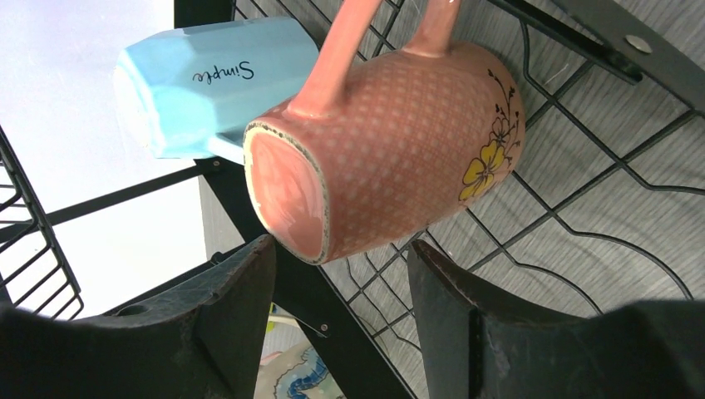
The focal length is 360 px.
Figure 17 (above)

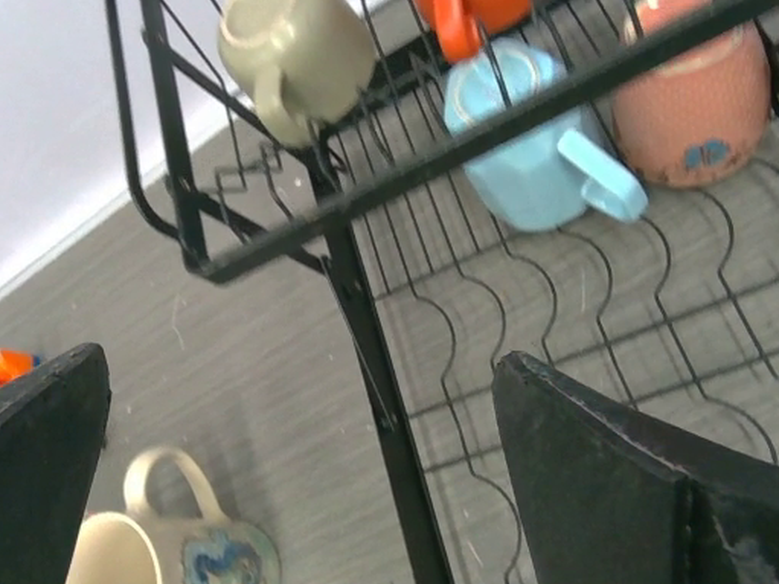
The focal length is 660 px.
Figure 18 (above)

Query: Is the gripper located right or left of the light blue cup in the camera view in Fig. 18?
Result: left
